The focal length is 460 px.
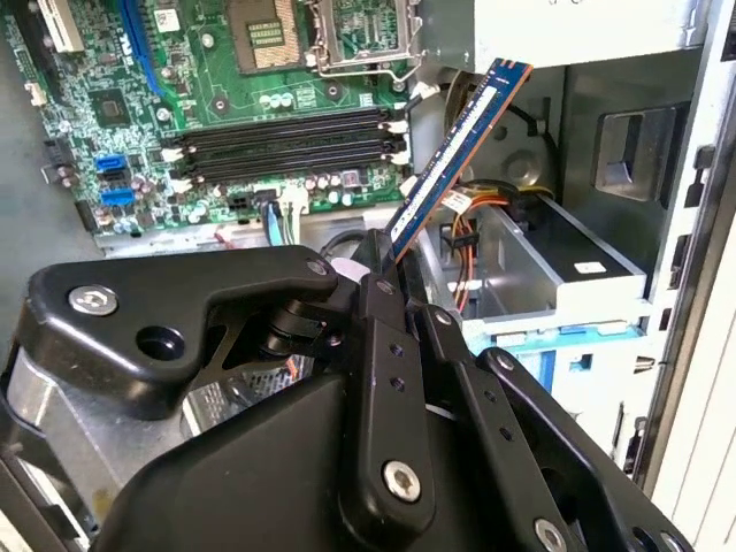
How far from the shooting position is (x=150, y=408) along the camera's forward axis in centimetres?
6.6

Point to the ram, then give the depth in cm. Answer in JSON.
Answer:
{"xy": [466, 145], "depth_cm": 14.2}

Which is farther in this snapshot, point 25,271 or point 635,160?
point 25,271

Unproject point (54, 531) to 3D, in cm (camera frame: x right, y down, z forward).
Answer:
(-17.9, 14.7, 25.8)

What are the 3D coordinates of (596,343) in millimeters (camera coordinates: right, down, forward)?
(108, 32, 213)

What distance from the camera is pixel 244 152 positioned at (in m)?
0.31

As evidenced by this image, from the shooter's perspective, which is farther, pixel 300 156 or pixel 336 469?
pixel 300 156

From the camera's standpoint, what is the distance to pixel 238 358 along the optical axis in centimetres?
10.3

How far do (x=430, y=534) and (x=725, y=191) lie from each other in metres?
0.19

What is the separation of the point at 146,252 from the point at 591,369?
12.46 inches

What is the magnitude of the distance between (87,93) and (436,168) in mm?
263

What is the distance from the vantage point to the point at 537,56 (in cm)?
16.5

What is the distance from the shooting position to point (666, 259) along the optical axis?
0.20 metres

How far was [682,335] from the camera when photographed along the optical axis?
21.3cm

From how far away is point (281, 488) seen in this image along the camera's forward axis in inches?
2.41

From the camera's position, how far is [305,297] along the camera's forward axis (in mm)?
106

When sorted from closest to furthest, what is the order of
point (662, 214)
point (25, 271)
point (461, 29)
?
point (461, 29) → point (662, 214) → point (25, 271)

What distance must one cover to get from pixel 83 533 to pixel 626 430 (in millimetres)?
318
